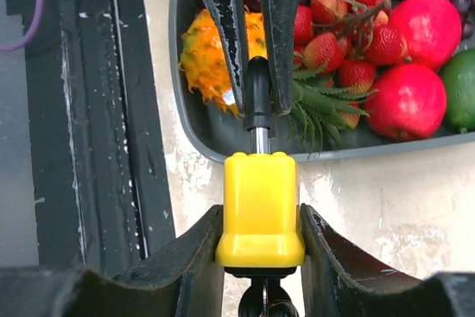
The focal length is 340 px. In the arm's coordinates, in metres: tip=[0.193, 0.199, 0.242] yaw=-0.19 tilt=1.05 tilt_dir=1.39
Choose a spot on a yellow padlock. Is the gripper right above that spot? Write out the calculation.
Yellow padlock: at (261, 237)
Spot straight below the gripper: (263, 211)
Error right in the image ≈ 0.001 m
Error up in the image ≈ -0.010 m
Image right, in the arm's axes = (cos(yaw), sin(yaw)) = (cos(-0.19), sin(-0.19)) = (0.982, -0.189)
Image up, in the arm's axes = (-sin(yaw), cos(yaw)) = (0.189, 0.982)
Move = error right × image right + error up × image up = 0.001 × (0.982, -0.189) + (-0.010) × (0.189, 0.982) = (-0.001, -0.010) m
New position = tip + move = (0.193, 0.199) + (-0.001, -0.010) = (0.192, 0.189) m
Length of the move = √((-0.001)² + (-0.010)²) = 0.010 m
Lined up (within 0.02 m)? 0.010 < 0.02, so yes
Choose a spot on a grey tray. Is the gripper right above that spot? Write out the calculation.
Grey tray: at (214, 132)
Spot straight below the gripper: (263, 211)
Error right in the image ≈ -0.061 m
Error up in the image ≈ 0.101 m
Image right, in the arm's axes = (cos(yaw), sin(yaw)) = (cos(-0.19), sin(-0.19)) = (0.982, -0.189)
Image up, in the arm's axes = (-sin(yaw), cos(yaw)) = (0.189, 0.982)
Move = error right × image right + error up × image up = -0.061 × (0.982, -0.189) + 0.101 × (0.189, 0.982) = (-0.041, 0.111) m
New position = tip + move = (0.193, 0.199) + (-0.041, 0.111) = (0.152, 0.310) m
Length of the move = √((-0.041)² + 0.111²) = 0.118 m
Lined up (within 0.02 m)? 0.118 ≥ 0.02, so no
